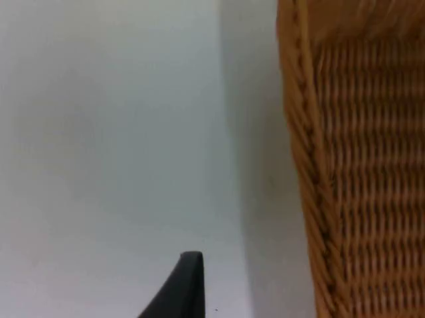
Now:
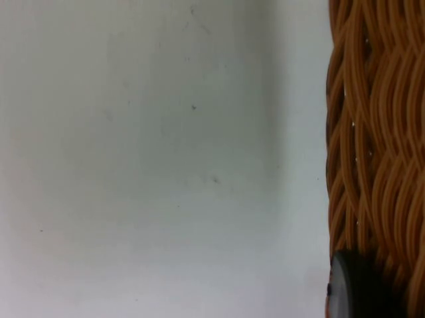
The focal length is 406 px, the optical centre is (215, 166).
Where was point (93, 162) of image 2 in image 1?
[262, 229]
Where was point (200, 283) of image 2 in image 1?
out of view
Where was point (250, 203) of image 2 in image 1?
out of view
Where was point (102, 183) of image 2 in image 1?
[274, 253]
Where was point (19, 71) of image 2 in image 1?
[184, 143]
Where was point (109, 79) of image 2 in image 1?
[270, 137]
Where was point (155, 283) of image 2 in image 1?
out of view
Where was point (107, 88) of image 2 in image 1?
[269, 147]
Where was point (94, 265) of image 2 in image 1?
out of view
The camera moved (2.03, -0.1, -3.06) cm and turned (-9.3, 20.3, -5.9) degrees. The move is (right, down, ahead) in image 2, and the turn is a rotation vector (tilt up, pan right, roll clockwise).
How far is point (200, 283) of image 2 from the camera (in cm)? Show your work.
Match in image 1: out of view, so can't triangulate
Depth: about 31.5 cm
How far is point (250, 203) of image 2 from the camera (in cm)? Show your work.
Match in image 1: out of view, so can't triangulate
Depth: about 33.4 cm
